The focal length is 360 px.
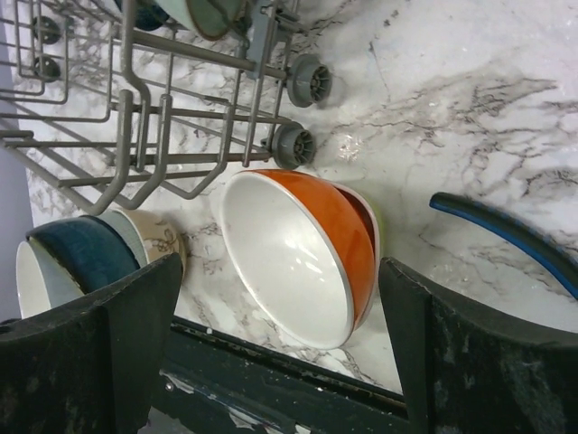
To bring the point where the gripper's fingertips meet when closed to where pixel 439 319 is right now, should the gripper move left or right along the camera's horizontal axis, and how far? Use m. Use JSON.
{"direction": "right", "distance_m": 0.042}

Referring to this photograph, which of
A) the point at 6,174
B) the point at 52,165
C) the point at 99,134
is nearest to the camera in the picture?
the point at 99,134

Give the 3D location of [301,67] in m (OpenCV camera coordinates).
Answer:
(0.006, -0.103, 0.239)

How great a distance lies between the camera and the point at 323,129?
0.270 metres

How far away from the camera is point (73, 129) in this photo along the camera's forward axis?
0.528 metres

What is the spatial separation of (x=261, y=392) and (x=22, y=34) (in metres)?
0.686

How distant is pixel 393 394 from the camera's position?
0.267m

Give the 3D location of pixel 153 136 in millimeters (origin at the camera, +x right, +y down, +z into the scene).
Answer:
(-159, -96, 407)

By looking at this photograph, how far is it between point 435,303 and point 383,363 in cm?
19.7

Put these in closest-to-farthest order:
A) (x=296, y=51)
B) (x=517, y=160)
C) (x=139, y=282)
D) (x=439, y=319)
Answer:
(x=439, y=319)
(x=139, y=282)
(x=517, y=160)
(x=296, y=51)

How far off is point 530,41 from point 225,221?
0.681ft

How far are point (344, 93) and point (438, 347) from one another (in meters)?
0.208

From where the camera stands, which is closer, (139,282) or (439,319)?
(439,319)

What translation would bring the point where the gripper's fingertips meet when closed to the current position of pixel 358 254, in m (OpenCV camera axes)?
(0.040, -0.002, 0.033)

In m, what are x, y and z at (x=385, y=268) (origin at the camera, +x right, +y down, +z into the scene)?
(0.037, 0.019, 0.139)

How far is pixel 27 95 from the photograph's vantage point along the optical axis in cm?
59.6

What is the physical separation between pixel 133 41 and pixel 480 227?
208 millimetres

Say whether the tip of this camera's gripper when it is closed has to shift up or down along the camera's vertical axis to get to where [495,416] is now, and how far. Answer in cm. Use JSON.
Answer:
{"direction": "down", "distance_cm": 1.8}

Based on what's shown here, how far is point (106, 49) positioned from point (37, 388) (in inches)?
19.11

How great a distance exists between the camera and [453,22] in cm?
20.8

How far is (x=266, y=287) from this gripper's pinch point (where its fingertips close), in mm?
114

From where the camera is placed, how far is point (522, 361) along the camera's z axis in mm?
56

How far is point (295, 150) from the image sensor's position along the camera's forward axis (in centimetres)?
25.9

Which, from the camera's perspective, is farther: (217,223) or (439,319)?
(217,223)

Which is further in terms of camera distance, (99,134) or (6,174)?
(6,174)

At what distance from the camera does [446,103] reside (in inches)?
8.52

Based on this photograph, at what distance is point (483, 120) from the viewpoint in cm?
20.6
